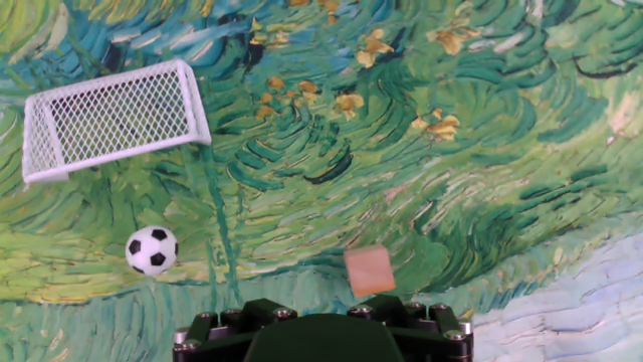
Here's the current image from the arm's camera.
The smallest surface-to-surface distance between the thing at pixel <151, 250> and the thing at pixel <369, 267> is 12.1 centimeters.
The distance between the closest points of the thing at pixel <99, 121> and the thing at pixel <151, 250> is 4.9 centimeters.
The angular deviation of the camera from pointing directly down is 3°.
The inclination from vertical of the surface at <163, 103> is 66°.
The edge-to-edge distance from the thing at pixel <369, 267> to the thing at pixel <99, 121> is 12.9 centimeters.
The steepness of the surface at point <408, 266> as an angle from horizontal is 0°.
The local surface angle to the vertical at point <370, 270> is 84°.
